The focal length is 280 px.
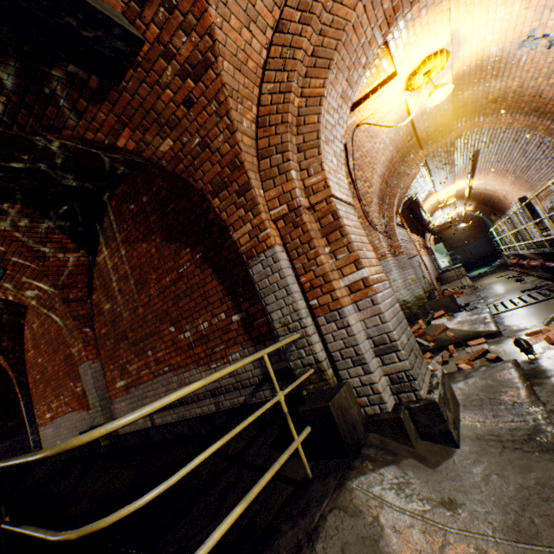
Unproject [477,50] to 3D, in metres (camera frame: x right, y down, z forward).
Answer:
(3.45, -3.89, 4.77)

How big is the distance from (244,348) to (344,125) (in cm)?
302

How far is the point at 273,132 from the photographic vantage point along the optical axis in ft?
9.71

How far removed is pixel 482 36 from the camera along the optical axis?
14.7 feet

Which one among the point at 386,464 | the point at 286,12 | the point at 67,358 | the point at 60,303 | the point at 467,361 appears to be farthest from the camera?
the point at 67,358

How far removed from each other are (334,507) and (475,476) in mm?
1055

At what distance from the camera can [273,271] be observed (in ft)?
9.80

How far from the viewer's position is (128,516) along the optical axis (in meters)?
3.13

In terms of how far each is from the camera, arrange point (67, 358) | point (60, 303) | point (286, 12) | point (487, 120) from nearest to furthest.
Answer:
point (286, 12) → point (60, 303) → point (67, 358) → point (487, 120)

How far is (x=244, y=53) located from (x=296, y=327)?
2810mm

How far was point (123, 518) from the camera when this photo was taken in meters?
3.12

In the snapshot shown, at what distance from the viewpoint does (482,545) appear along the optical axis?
1481 millimetres

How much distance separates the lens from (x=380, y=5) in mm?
2707

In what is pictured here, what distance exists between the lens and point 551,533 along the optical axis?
1.44 m

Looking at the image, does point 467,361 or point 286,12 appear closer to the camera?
point 286,12

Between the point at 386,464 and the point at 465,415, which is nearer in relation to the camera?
the point at 386,464

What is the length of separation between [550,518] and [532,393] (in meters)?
1.61

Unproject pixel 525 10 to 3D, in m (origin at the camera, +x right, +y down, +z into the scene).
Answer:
(3.57, -3.81, 3.97)

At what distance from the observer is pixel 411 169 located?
8.19 metres

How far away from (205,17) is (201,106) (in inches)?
27.0

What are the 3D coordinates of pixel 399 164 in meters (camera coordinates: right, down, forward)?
(3.50, -3.20, 7.91)

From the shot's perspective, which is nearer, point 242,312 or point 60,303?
point 242,312

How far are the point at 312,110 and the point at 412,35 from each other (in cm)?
254
